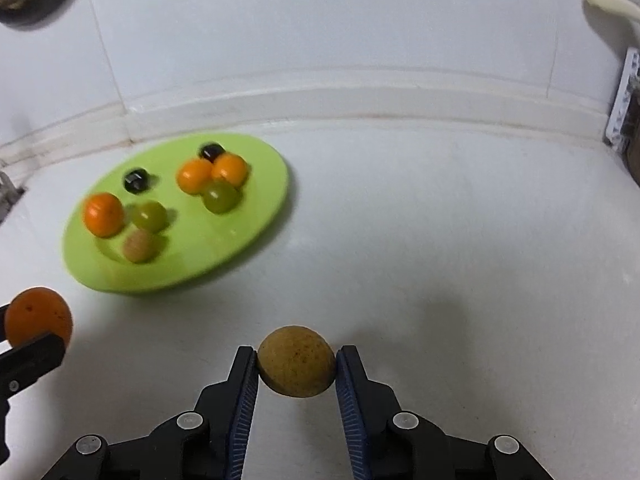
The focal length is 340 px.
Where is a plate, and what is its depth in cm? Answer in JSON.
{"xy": [258, 221], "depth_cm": 24.9}
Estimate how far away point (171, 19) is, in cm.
30.8
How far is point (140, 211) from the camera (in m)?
0.262
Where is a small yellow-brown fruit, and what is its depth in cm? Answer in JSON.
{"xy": [296, 361], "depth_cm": 10.5}
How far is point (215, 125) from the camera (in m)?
0.405
